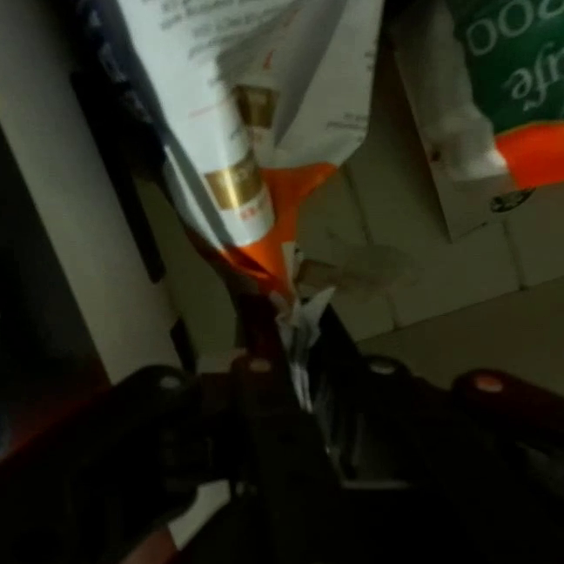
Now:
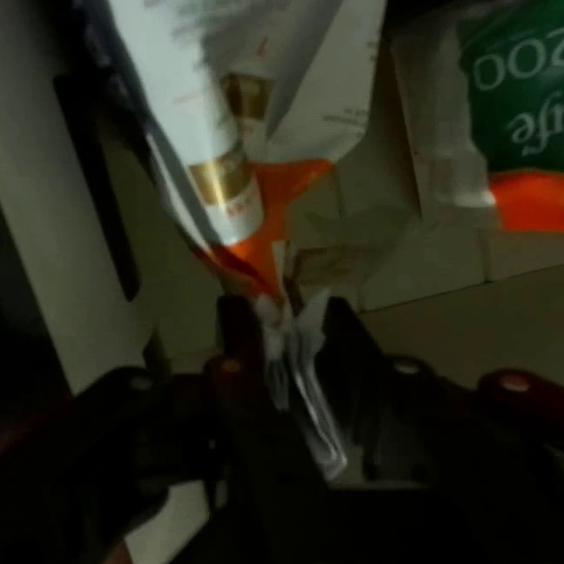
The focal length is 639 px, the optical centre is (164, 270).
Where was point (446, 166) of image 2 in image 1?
[453, 139]
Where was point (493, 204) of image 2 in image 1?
[502, 165]
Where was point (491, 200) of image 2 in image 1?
[500, 161]
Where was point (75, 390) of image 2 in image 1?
[105, 361]
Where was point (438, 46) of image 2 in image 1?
[431, 24]
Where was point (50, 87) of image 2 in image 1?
[66, 82]
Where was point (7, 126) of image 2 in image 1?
[28, 113]
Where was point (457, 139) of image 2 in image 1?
[460, 108]
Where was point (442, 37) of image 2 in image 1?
[434, 13]
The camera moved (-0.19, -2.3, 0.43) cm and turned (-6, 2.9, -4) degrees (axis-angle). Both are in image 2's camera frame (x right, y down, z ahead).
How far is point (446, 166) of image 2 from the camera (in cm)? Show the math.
In image 1: (453, 139)
Lens distortion: small
Corrected for the turn = (453, 139) rotated by (6, -2.9, 4) degrees = (432, 91)
Parallax in y = 91 - 166 = -75 px
Pixels from centre = 91 - 270 = -179 px
Depth = (focal length · move down - pixels from centre · move ahead) / parallax = (639 · (-2.3) - (-179) · 0.43) / (-75) = (-1469.7 - (-76.97)) / (-75) = -1392.73 / (-75) = 18.6 cm
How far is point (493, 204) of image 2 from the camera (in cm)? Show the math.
In image 1: (502, 165)
Lens distortion: small
Corrected for the turn = (502, 165) rotated by (6, -2.9, 4) degrees = (477, 121)
Parallax in y = 121 - 204 = -83 px
Pixels from centre = 121 - 270 = -149 px
Depth = (focal length · move down - pixels from centre · move ahead) / parallax = (639 · (-2.3) - (-149) · 0.43) / (-83) = (-1469.7 - (-64.07)) / (-83) = -1405.63 / (-83) = 16.9 cm
